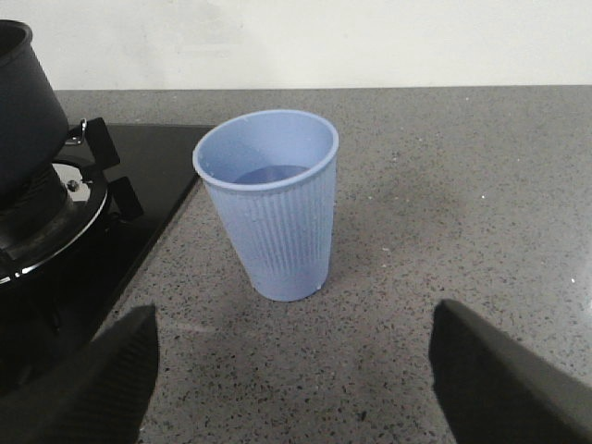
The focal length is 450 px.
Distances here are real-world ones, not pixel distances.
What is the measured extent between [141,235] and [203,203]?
6.0 centimetres

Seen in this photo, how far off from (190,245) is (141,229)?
46 millimetres

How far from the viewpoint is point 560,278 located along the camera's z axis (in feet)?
0.96

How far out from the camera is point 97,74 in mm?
600

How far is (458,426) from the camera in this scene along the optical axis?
9.6 centimetres

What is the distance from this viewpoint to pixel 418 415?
9.30 inches

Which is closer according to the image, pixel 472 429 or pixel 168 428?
pixel 472 429

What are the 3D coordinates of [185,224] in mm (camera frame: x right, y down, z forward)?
(-95, 10, 377)

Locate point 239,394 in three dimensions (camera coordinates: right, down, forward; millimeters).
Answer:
(-34, 102, 256)

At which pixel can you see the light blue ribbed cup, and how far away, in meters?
[272, 209], 0.234 meters

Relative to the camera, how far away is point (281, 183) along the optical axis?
0.730 ft

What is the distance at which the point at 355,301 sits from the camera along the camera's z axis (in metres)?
0.30

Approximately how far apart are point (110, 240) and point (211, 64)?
0.932 feet

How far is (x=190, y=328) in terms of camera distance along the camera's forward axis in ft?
0.96

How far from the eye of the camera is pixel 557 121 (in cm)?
42.7

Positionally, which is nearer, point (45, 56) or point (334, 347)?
point (334, 347)

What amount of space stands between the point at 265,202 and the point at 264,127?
0.07m

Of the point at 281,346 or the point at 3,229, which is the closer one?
the point at 281,346
